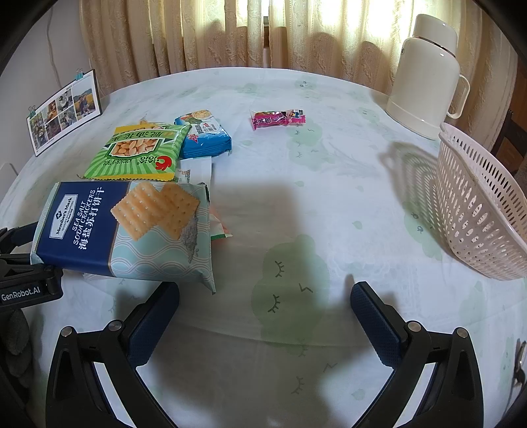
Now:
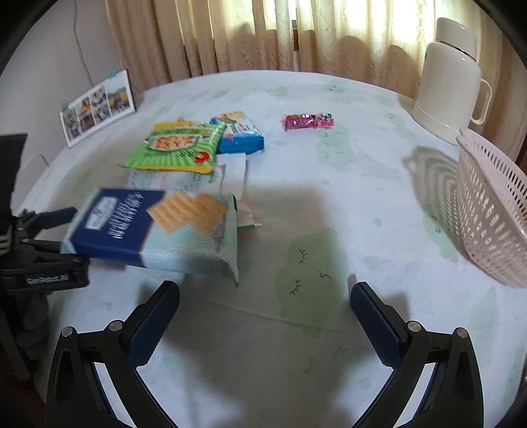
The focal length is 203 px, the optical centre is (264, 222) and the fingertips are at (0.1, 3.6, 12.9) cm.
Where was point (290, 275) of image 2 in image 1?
[268, 291]
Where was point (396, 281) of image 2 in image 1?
[382, 287]
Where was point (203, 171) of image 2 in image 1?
[165, 178]
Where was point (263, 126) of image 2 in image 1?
[230, 125]
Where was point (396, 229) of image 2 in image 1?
[377, 231]
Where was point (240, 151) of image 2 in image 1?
[206, 155]
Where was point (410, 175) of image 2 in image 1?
[388, 173]
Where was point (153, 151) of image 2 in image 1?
[112, 159]
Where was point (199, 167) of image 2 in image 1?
[161, 174]
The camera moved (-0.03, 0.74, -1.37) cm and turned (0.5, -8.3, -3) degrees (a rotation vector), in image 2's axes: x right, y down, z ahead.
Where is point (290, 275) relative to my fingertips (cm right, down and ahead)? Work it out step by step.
Same point in image 1: (268, 291)
Lens distortion: small
Without the rotation = (268, 291) rotated by (-0.5, 8.3, 3) degrees = (294, 295)
Shift in y = 295 - 275 = 20 px
Pixels from centre = 295 - 222 = 73 px
Depth = (focal length * move down - pixels from centre * move ahead) / shift = (203 * 0.74 - 73 * (-1.37)) / 20 = (150.22 - (-100.01)) / 20 = 250.23 / 20 = 12.5 cm
Right of the camera ~ 1.7 cm
Down from the camera ~ 3.4 cm
Offset = (right, down, depth) - fingertips = (1.7, 3.4, 12.5) - (0.1, 3.6, 12.9) = (1.6, -0.2, -0.4) cm
Between the fingers? yes
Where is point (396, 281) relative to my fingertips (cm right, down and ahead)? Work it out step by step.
Same point in image 1: (382, 287)
Lens distortion: too large to triangulate
Depth by eye ~ 11.1 cm
Right of the camera ~ 8.8 cm
Down from the camera ~ 4.0 cm
Offset = (right, down, depth) - fingertips = (8.8, 4.0, 11.1) - (0.1, 3.6, 12.9) = (8.7, 0.4, -1.8) cm
Between the fingers? no
